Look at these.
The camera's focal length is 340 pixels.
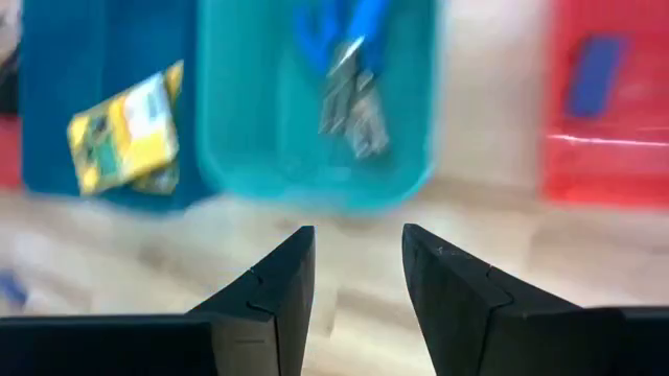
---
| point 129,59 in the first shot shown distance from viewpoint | 13.6 inches |
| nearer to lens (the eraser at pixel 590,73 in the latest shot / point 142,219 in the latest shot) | The eraser at pixel 590,73 in the latest shot |
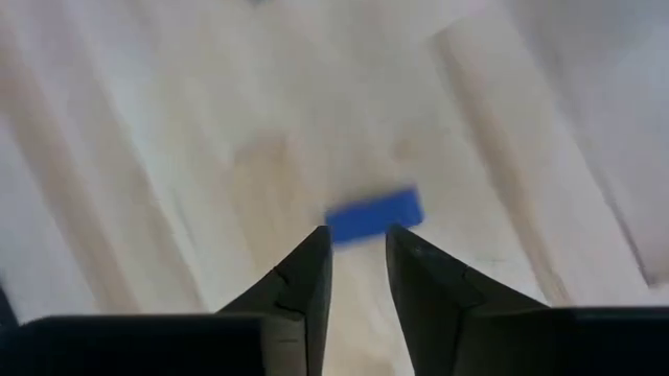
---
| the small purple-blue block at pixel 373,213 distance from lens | 7.1 inches |
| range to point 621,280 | 6.4 inches |
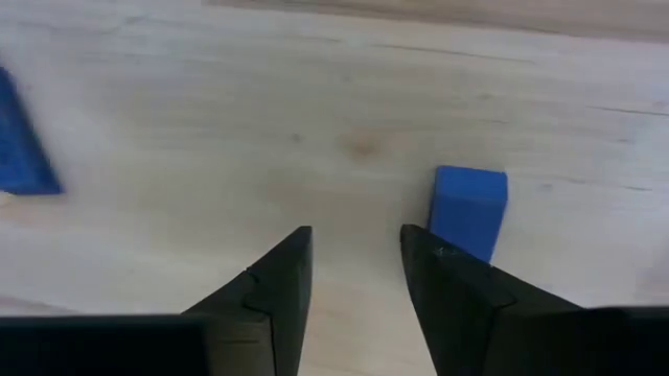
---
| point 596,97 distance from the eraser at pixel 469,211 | 1.6 inches |
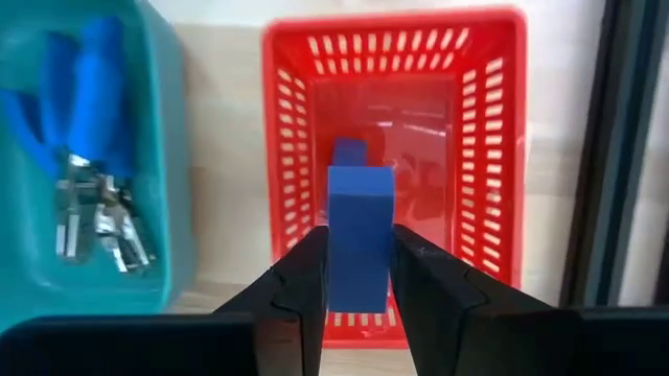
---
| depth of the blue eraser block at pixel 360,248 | 4.0 inches |
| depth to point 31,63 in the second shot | 8.3 inches |
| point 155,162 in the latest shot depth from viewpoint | 8.5 inches |
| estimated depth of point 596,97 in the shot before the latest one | 3.3 inches |
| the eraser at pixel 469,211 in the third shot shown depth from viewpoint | 3.7 inches |
